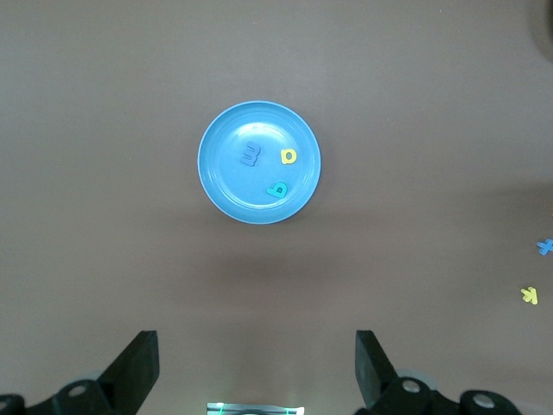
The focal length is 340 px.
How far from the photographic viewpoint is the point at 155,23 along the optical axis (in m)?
0.52

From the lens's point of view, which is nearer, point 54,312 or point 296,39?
point 296,39

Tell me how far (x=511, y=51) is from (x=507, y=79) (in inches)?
1.65

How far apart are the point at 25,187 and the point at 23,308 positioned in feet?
0.76

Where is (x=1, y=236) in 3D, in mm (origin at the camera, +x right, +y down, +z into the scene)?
(-495, 45, 591)

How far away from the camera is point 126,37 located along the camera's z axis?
521 mm

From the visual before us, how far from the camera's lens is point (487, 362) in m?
0.64

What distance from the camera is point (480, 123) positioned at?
0.54 m

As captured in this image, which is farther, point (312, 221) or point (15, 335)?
point (15, 335)

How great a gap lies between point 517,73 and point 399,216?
28.8 cm

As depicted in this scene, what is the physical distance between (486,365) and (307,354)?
0.35m

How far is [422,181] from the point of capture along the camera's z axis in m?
0.57

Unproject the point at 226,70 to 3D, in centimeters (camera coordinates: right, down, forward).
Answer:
(-8.3, -22.4, 53.1)

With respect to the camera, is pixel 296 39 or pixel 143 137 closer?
pixel 296 39

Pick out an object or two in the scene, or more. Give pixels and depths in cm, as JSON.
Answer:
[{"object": "blue plate", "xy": [227, 194], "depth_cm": 56.2}]

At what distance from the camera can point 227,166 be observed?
0.56 meters

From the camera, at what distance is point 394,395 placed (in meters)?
0.10

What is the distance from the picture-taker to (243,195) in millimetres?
565
